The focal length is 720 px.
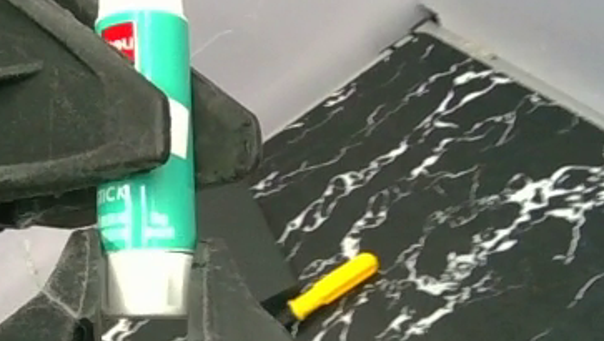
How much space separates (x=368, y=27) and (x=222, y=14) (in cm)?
18.8

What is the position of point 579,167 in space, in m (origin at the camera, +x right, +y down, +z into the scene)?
(0.227, -0.003, 0.640)

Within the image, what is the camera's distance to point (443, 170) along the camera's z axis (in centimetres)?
67.8

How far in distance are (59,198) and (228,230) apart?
0.503m

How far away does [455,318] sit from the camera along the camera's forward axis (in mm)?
578

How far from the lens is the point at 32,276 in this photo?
738mm

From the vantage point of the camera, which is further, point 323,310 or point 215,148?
point 323,310

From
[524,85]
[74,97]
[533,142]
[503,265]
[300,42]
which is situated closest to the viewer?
[74,97]

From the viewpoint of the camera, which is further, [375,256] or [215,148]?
[375,256]

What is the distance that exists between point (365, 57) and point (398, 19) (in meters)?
0.064

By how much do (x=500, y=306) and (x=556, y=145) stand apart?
0.168m

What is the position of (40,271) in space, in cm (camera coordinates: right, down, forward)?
(-27.9, 10.9, 74.1)

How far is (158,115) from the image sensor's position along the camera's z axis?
5.00 inches

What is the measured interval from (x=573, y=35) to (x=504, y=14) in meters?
0.080

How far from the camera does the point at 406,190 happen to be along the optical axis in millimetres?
674

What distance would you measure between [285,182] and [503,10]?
26.7 cm

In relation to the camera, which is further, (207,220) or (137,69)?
(207,220)

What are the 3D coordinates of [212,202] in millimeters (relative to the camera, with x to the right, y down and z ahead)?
(-89, 31, 699)

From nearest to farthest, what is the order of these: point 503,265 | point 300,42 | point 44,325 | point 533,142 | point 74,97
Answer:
1. point 44,325
2. point 74,97
3. point 503,265
4. point 533,142
5. point 300,42

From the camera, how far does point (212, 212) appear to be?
27.16 inches

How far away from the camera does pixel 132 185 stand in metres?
0.132

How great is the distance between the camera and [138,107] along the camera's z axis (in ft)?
0.418

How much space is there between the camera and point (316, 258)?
25.69 inches
